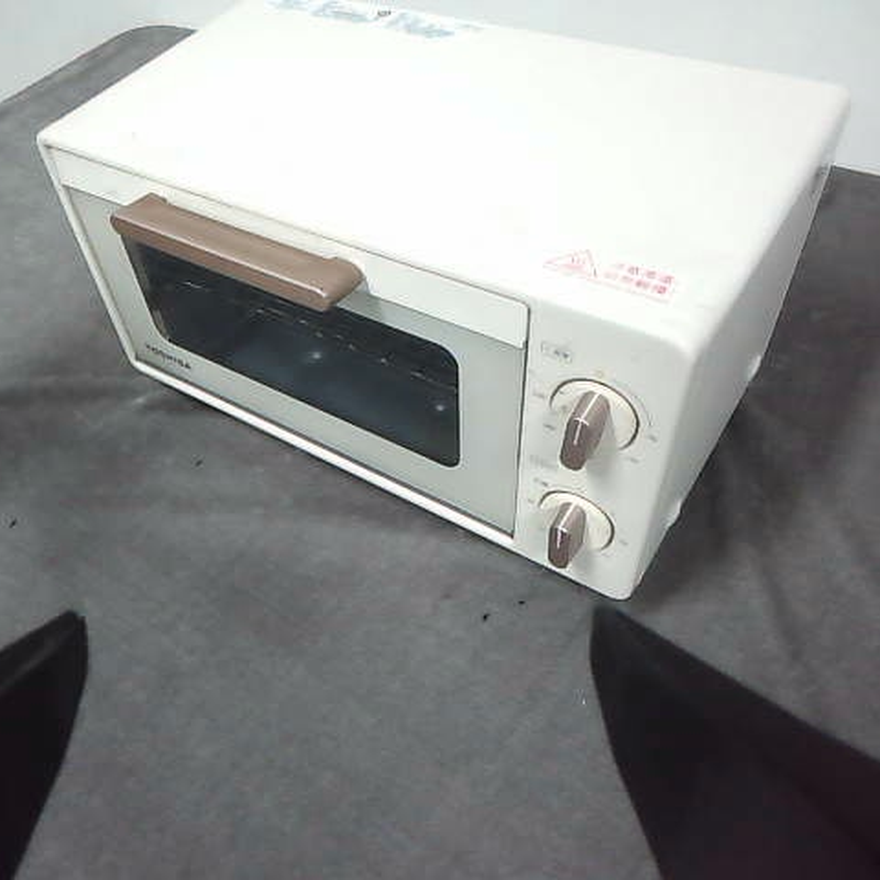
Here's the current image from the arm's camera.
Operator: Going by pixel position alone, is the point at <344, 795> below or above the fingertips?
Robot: The point at <344, 795> appears below the fingertips in the photo.
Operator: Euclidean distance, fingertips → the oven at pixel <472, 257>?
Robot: The fingertips are 24.5 cm from the oven at pixel <472, 257>.
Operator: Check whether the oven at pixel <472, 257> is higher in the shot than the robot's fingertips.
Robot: Yes.
